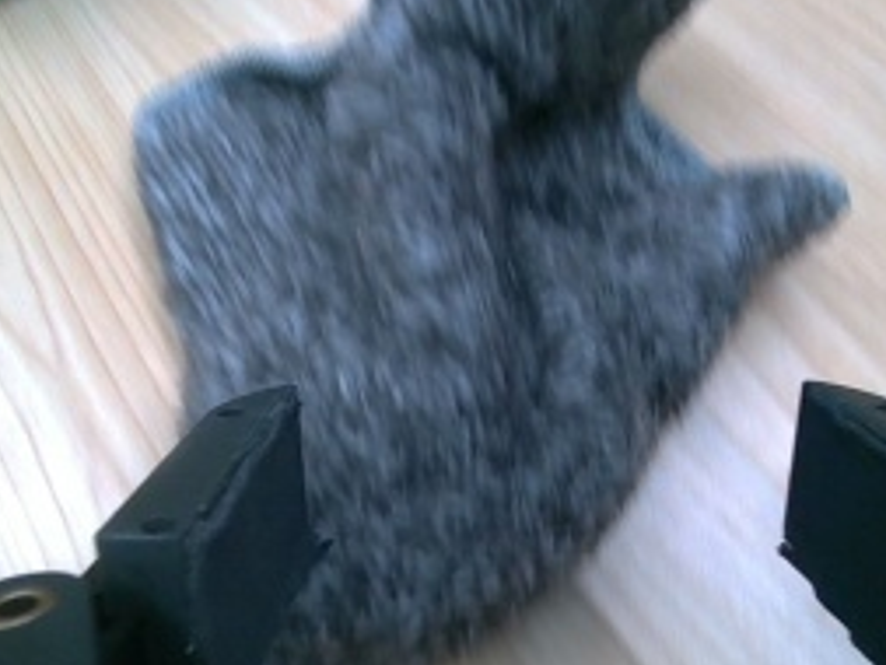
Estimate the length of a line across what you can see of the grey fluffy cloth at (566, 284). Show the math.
Physical size ~ 12.7 cm
Opposite edges: (187, 366), (821, 230)
Size in the image = sqrt((821 - 187)**2 + (366 - 230)**2) = 648 px
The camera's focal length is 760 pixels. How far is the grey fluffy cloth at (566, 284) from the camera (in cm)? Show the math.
Distance from the camera = focal length * physical size / size in the image = 760 * 12.7 / 648 = 14.9 cm
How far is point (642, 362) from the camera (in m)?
0.142
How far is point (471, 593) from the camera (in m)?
0.121
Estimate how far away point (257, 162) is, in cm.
15.8
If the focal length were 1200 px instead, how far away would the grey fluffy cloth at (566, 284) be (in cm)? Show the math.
Distance from the camera = focal length * physical size / size in the image = 1200 * 12.7 / 648 = 23.5 cm
